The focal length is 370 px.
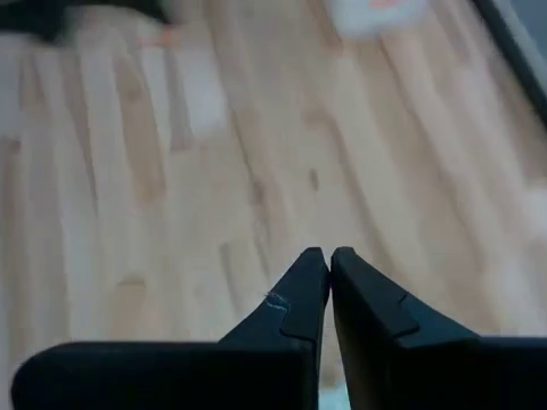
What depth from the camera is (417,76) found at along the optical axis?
0.458 m

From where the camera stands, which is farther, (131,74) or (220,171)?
(131,74)

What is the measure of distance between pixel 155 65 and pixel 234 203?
0.231m

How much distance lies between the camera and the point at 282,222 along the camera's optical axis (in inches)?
16.74

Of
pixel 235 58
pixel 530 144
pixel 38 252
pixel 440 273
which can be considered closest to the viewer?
pixel 440 273

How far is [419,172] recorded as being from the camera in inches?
16.58

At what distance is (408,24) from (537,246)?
0.323 meters

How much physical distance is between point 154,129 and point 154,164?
49 millimetres

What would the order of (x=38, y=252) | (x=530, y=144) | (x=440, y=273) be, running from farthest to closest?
(x=38, y=252) → (x=530, y=144) → (x=440, y=273)

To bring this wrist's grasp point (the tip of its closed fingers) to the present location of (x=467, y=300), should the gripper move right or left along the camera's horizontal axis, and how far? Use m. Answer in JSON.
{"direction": "right", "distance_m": 0.186}

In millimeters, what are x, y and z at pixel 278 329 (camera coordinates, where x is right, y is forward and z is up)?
(1, 61, -20)

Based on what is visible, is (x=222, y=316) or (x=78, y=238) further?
(x=78, y=238)

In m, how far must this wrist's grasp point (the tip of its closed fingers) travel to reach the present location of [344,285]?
0.024

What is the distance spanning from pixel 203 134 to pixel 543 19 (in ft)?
1.520

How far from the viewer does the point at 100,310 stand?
422mm

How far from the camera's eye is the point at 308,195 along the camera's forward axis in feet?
1.412

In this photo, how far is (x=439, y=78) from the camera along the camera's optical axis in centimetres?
45.4

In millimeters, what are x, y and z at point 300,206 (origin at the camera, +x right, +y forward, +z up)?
(32, 428, -2)

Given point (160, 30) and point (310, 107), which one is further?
point (160, 30)

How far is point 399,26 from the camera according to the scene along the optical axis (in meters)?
0.483

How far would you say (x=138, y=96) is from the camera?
1.642ft

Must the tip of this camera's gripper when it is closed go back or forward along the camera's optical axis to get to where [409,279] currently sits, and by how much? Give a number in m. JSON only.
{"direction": "forward", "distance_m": 0.280}

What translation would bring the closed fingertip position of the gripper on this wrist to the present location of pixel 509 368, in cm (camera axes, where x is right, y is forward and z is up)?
(0.5, -7.4, 0.3)

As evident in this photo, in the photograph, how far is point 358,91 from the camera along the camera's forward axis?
0.462 meters

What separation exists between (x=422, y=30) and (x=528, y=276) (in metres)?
0.334

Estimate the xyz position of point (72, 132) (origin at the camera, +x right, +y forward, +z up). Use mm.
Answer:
(-260, 496, 94)

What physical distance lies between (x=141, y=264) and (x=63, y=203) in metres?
0.133
